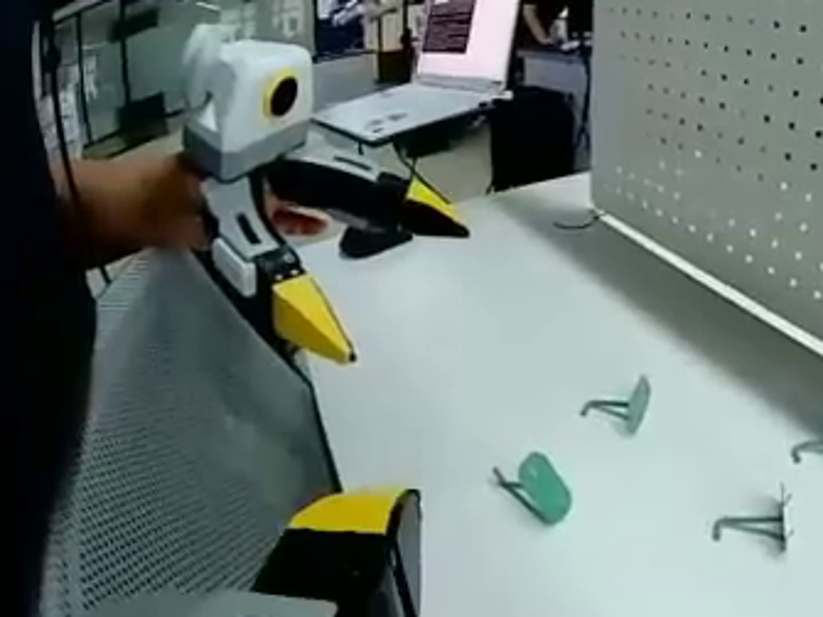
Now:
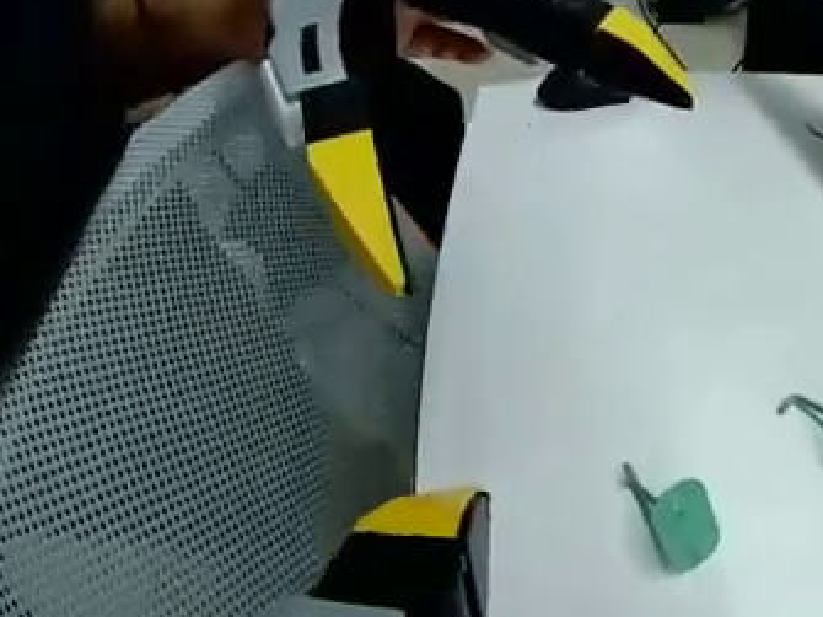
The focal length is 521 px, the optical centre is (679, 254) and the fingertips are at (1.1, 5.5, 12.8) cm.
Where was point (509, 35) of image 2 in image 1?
[345, 206]
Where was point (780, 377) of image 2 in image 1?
[576, 392]
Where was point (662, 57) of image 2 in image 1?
[444, 205]
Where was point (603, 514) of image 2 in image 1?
[489, 506]
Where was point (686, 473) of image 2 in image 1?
[529, 451]
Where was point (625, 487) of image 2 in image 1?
[498, 486]
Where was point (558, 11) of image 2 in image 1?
[378, 190]
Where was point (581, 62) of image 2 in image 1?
[394, 216]
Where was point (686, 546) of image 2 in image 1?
[552, 505]
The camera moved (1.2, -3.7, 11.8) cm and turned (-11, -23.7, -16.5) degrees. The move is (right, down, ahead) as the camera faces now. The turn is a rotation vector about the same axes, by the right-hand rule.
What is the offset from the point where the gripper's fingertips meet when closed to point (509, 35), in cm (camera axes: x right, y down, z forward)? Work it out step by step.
Match in image 1: (345, 206)
Lens distortion: too large to triangulate
Depth by eye ≈ 19.6 cm
Right of the camera ≈ -7.1 cm
Down from the camera ≈ -9.2 cm
Offset = (right, down, depth) − fingertips = (-7.1, -9.2, 19.6) − (1.1, 5.5, 12.8) = (-8.2, -14.7, 6.8) cm
Between the fingers? no
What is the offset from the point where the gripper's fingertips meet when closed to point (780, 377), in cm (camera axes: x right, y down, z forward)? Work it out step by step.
Match in image 1: (576, 392)
Lens distortion: small
With the camera's turn undone = (576, 392) rotated by (11, 23.7, 16.5) degrees = (772, 286)
Disparity in y = 286 − 377 = -91 px
Pixels from centre = 286 − 254 = 32 px
Depth = (focal length × move down − pixels from centre × move ahead) ÷ disparity = (521 × (-3.7) − 32 × 11.8) ÷ (-91) = (-1927.7 − 377.6) ÷ (-91) = -2305.3 ÷ (-91) = 25.3 cm
Right of the camera ≈ 5.0 cm
Down from the camera ≈ 6.2 cm
Offset = (right, down, depth) − fingertips = (5.0, 6.2, 25.3) − (1.1, 5.5, 12.8) = (3.9, 0.7, 12.5) cm
Between the fingers? no
